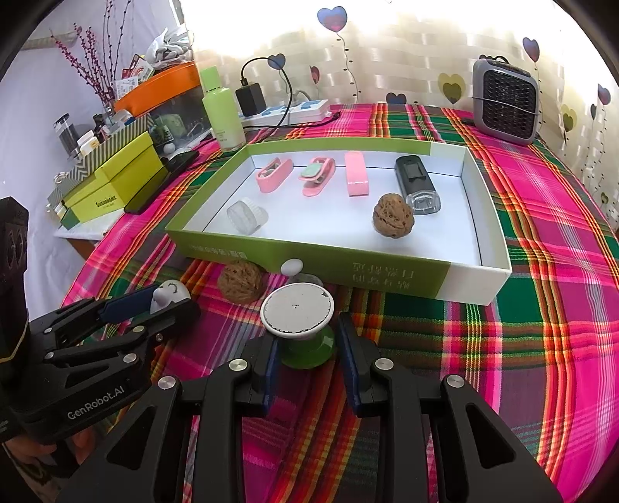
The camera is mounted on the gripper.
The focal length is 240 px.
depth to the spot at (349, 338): 9.3 centimeters.
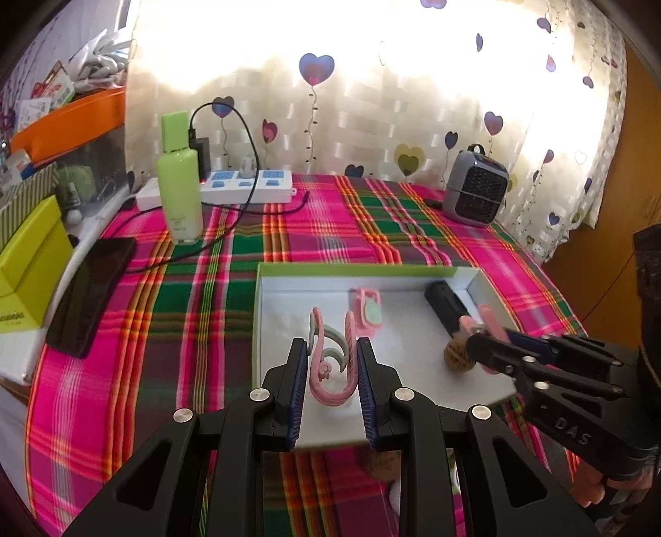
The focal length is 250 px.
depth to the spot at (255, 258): 26.4 centimeters.
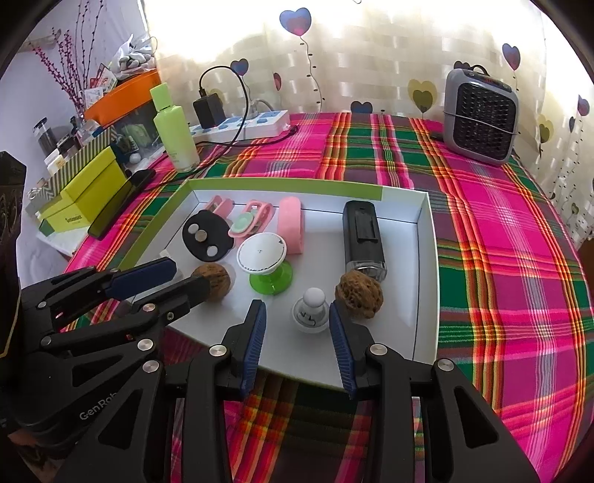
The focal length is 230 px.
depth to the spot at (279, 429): 10.3 centimeters.
